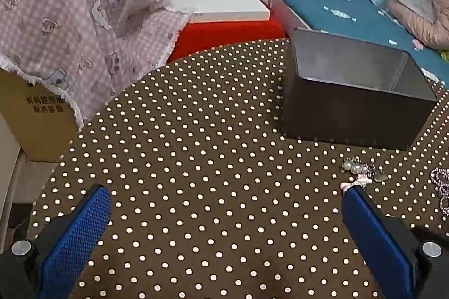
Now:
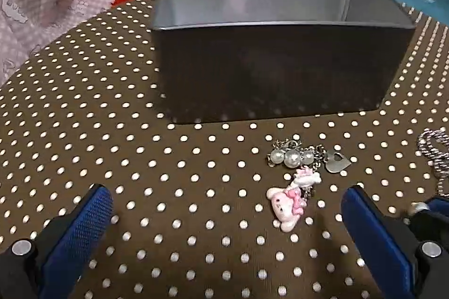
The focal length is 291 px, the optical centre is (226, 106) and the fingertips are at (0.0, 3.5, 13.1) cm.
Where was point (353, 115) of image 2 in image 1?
[391, 151]
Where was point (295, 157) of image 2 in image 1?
[358, 167]
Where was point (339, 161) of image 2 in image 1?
[381, 175]
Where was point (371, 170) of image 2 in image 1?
[399, 184]
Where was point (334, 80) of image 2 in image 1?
[380, 126]
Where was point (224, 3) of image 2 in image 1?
[315, 63]
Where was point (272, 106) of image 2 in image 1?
[345, 136]
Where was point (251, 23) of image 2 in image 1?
[338, 83]
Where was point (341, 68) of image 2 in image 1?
[389, 119]
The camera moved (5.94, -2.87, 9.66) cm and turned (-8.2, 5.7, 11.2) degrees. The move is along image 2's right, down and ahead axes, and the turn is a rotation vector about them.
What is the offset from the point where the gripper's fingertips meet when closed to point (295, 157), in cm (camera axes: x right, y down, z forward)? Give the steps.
Same point in image 1: (358, 167)
Lens distortion: significant, but it mostly cancels in the depth
Without the rotation = (358, 167) rotated by (8.2, -5.7, -11.2) degrees = (328, 101)
Shift in y = 101 - 157 = -56 px
Pixels from centre = 101 - 106 = -5 px
Depth = (focal length · move down - pixels from centre · move ahead) / shift = (291 · (-2.87) - (-5) · 9.66) / (-56) = (-835.17 - (-48.3)) / (-56) = -786.87 / (-56) = 14.1 cm
Right of the camera ≈ 3.5 cm
Down from the camera ≈ 2.6 cm
From the fingertips = (right, down, depth) - fingertips = (3.5, 2.6, 14.1) - (0.0, 3.5, 13.1) = (3.5, -0.9, 1.0) cm
If I closed now, would that point be between the fingertips? maybe
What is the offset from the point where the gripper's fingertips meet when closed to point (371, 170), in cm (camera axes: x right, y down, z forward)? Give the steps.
Same point in image 1: (399, 184)
Lens distortion: significant, but it mostly cancels in the depth
Without the rotation = (399, 184) rotated by (8.2, -5.7, -11.2) degrees = (366, 109)
Shift in y = 109 - 170 = -61 px
Pixels from centre = 109 - 106 = 3 px
Depth = (focal length · move down - pixels from centre · move ahead) / shift = (291 · (-2.87) - 3 · 9.66) / (-61) = (-835.17 - 28.98) / (-61) = -864.15 / (-61) = 14.2 cm
Right of the camera ≈ 7.9 cm
Down from the camera ≈ 3.5 cm
From the fingertips = (right, down, depth) - fingertips = (7.9, 3.5, 14.2) - (0.0, 3.5, 13.1) = (7.9, 0.0, 1.1) cm
If I closed now, would that point be between the fingertips? no
